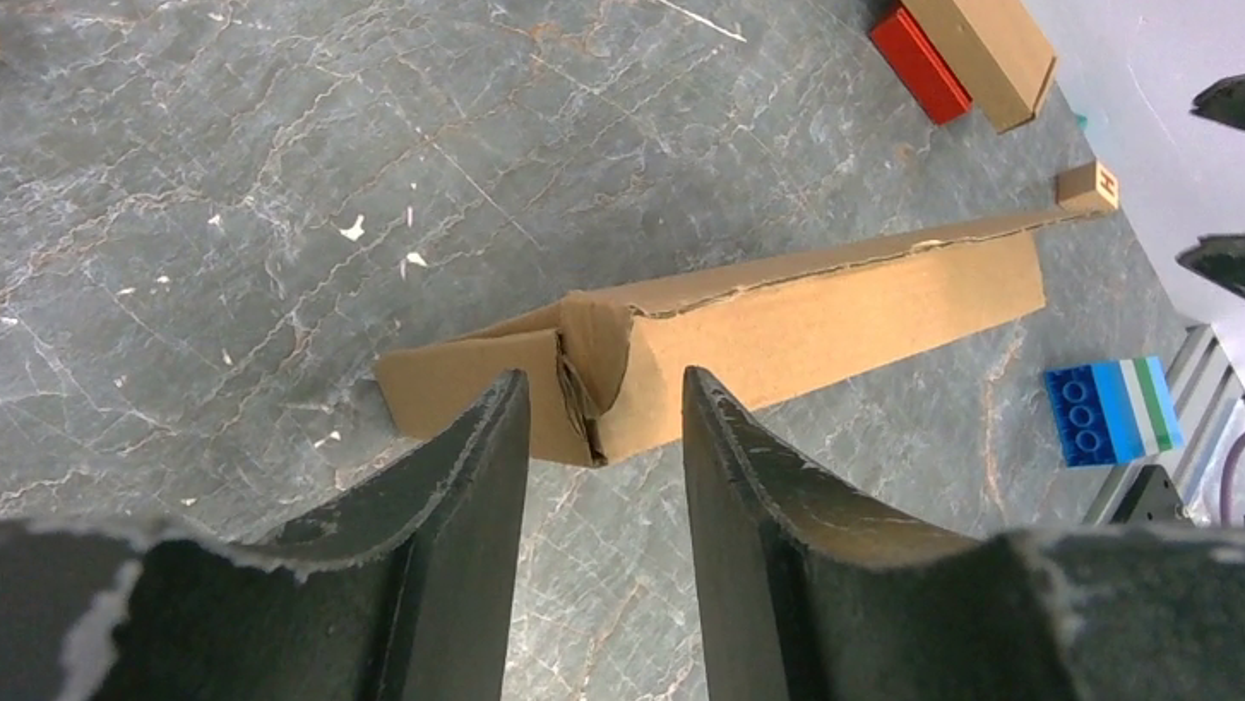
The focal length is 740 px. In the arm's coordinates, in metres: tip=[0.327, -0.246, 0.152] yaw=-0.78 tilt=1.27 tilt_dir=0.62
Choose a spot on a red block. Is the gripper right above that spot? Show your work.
Red block: pixel (901, 41)
Spot straight below the gripper: (584, 393)
Error right in the picture ≈ 0.287 m
Error up in the picture ≈ 0.280 m
Picture right, in the arm's axes = (cos(yaw), sin(yaw)) = (cos(-0.78), sin(-0.78)) = (0.711, -0.703)
Picture up, in the arm's axes = (-sin(yaw), cos(yaw)) = (0.703, 0.711)
Move = error right × picture right + error up × picture up = 0.287 × (0.711, -0.703) + 0.280 × (0.703, 0.711) = (0.401, -0.003) m
Target = tip + move = (0.327, -0.246) + (0.401, -0.003) = (0.728, -0.249) m
Distance to move = √(0.401² + (-0.003)²) = 0.401 m
Lined up (within 0.02 m)? 0.401 ≥ 0.02, so no
